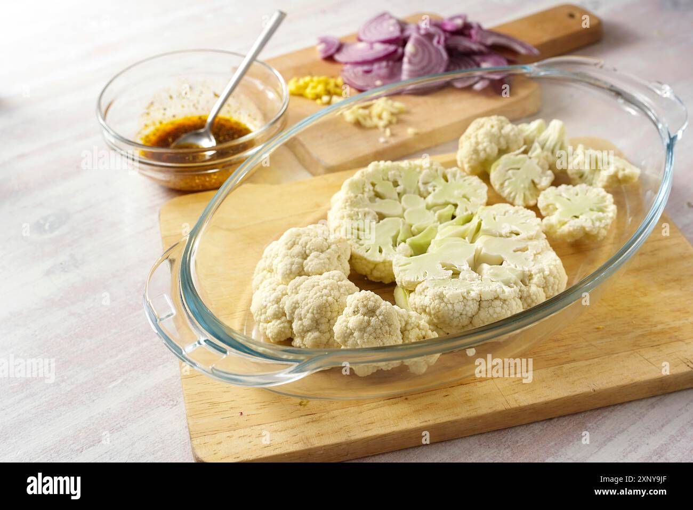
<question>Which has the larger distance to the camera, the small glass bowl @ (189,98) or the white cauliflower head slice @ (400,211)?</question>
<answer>small glass bowl</answer>
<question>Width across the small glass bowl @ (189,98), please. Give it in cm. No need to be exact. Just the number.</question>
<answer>14</answer>
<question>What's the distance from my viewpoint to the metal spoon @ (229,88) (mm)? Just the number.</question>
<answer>758</answer>
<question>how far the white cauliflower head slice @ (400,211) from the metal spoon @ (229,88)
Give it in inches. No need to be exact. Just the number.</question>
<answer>7</answer>
